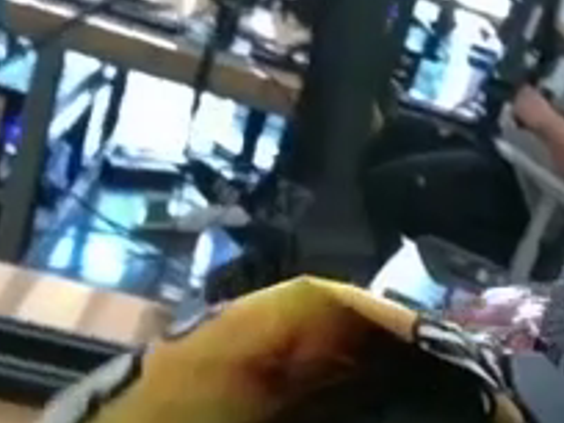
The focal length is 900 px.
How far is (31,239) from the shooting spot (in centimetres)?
157.1

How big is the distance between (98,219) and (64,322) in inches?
40.55

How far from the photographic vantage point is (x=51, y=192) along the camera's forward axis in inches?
65.35

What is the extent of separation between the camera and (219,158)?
5.582 feet

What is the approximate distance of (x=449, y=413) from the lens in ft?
0.28

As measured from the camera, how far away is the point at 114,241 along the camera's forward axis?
160.9 cm

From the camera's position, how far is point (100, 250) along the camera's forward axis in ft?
5.24

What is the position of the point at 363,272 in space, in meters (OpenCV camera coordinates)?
(0.054, 0.039, 0.572)

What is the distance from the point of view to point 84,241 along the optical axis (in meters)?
1.60

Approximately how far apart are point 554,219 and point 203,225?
0.70m

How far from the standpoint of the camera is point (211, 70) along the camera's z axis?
128.9cm

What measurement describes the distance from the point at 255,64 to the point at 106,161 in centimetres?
51.4

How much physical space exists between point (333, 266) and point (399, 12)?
0.535 feet

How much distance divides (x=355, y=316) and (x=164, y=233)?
1.51m

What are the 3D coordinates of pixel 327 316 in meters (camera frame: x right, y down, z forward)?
(0.005, 0.012, 0.099)

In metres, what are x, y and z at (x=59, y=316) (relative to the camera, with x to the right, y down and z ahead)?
(-0.150, 0.073, 0.641)

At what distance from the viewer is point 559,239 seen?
1.75 m
